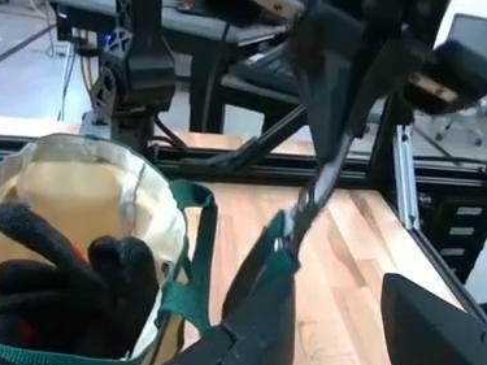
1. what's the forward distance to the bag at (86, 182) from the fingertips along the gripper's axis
That'd be 13.9 centimetres.
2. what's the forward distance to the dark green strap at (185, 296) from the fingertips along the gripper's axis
That'd be 7.3 centimetres.
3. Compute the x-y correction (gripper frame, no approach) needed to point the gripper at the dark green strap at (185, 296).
It's 6.5 centimetres to the left and 4.6 centimetres down.
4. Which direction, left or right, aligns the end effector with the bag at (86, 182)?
I'm going with left.
